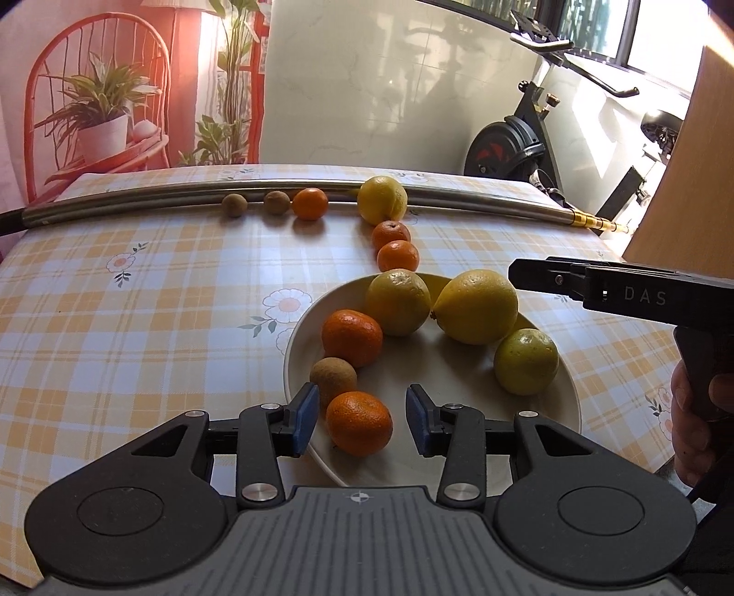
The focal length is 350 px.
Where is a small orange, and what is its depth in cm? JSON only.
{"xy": [358, 421], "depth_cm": 15.8}
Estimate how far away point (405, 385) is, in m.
0.219
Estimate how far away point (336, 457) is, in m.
0.169
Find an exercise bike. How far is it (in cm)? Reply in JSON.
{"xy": [513, 147], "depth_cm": 113.6}
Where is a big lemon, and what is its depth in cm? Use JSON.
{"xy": [475, 309], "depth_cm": 22.6}
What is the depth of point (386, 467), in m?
0.174
